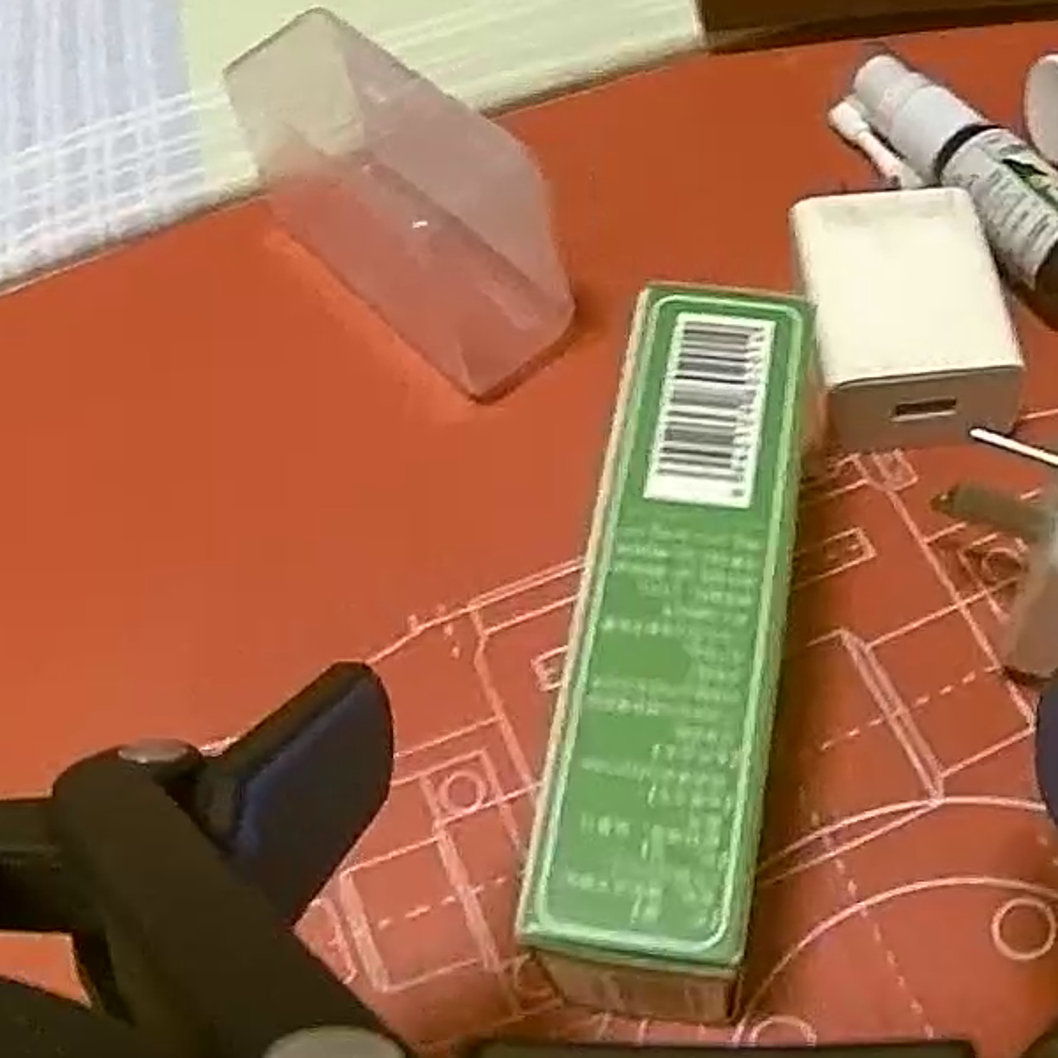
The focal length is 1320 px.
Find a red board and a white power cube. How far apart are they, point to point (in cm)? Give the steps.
Red board: pixel (145, 485), depth ≈ 27.0 cm
White power cube: pixel (919, 358), depth ≈ 25.7 cm
Gap in the image plane ≈ 16.8 cm
Depth gap = 27.0 - 25.7 = 1.3 cm
Total distance = √(gap in the image plane² + depth gap²) = √(16.8² + 1.3²) = 16.9 cm
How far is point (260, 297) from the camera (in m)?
0.302
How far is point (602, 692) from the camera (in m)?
0.183
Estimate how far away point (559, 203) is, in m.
0.319
